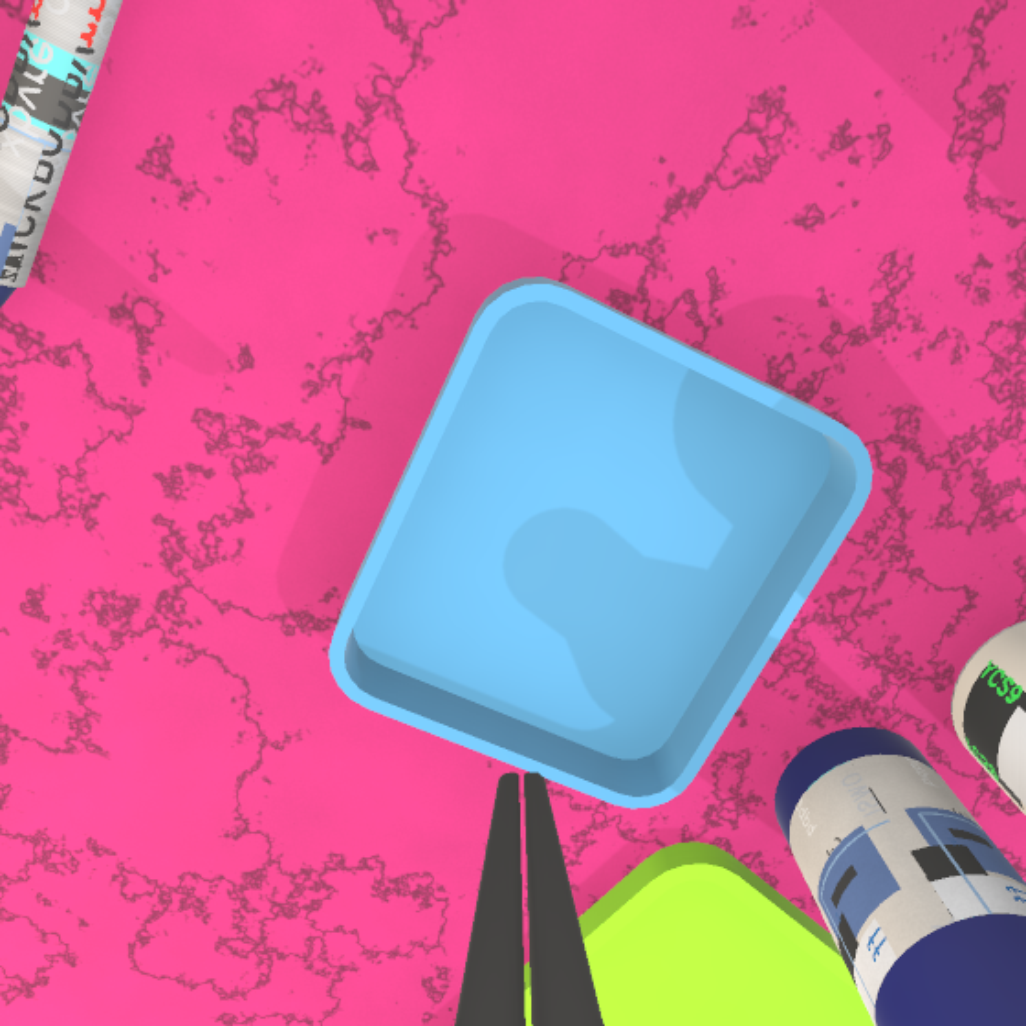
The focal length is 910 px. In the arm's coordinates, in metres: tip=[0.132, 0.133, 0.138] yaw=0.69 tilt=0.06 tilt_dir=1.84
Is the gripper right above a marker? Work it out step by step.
Marker: at (44, 120)
Spot straight below the gripper: (508, 591)
Gap right in the image ≈ -0.102 m
Gap up in the image ≈ 0.126 m
Image right, in the arm's axes = (cos(yaw), sin(yaw)) = (cos(0.69), sin(0.69)) = (0.771, 0.637)
Image up, in the arm's axes = (-sin(yaw), cos(yaw)) = (-0.637, 0.771)
Move = gap right × image right + gap up × image up = -0.102 × (0.771, 0.637) + 0.126 × (-0.637, 0.771) = (-0.159, 0.032) m
Target = tip + move = (0.132, 0.133) + (-0.159, 0.032) = (-0.027, 0.165) m
Length of the move = √((-0.159)² + 0.032²) = 0.162 m
Lined up (within 0.02 m)? 0.162 ≥ 0.02, so no
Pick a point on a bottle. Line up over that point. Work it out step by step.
Bottle: at (905, 882)
Spot straight below the gripper: (508, 591)
Gap right in the image ≈ 0.096 m
Gap up in the image ≈ -0.056 m
Image right, in the arm's axes = (cos(yaw), sin(yaw)) = (cos(0.69), sin(0.69)) = (0.771, 0.637)
Image up, in the arm's axes = (-sin(yaw), cos(yaw)) = (-0.637, 0.771)
Move = gap right × image right + gap up × image up = 0.096 × (0.771, 0.637) + (-0.056) × (-0.637, 0.771) = (0.110, 0.018) m
Target = tip + move = (0.132, 0.133) + (0.110, 0.018) = (0.242, 0.151) m
Length of the move = √(0.110² + 0.018²) = 0.111 m
Lined up before moving (within 0.02 m)? 0.111 ≥ 0.02, so no
